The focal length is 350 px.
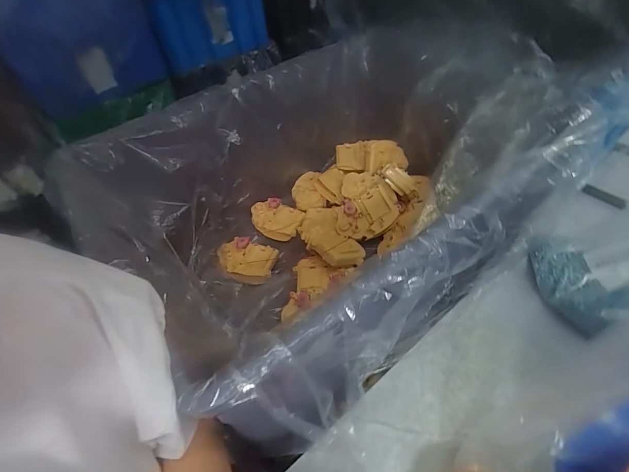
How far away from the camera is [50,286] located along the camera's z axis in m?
0.15

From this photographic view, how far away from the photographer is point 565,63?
0.45 meters

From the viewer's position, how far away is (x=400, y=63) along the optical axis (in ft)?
1.95

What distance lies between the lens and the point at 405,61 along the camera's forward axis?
23.42 inches

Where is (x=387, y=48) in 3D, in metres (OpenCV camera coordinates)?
(0.127, -0.322, 0.608)

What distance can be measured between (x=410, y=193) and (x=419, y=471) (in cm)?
40.6

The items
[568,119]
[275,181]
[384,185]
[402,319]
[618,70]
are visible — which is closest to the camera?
[402,319]

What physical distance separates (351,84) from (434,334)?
476mm

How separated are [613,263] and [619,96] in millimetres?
215

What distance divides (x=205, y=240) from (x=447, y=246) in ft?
1.41

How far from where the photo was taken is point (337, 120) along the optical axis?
67.2 centimetres

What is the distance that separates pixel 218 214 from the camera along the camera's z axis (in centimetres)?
60.6

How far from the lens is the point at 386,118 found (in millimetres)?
663

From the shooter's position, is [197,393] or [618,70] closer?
[197,393]

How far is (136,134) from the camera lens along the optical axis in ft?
1.62

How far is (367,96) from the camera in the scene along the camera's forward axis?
65.5 centimetres

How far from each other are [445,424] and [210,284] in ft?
1.15

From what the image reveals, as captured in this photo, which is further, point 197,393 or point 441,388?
point 441,388

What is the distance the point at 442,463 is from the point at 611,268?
0.28 m

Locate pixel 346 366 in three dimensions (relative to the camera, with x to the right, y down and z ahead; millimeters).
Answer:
(27, 110, 290)

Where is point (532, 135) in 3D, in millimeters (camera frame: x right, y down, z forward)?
(223, -103, 349)

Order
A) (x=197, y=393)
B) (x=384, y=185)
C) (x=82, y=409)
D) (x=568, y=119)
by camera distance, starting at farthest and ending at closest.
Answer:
(x=384, y=185), (x=568, y=119), (x=197, y=393), (x=82, y=409)

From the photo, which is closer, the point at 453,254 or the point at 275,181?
the point at 453,254
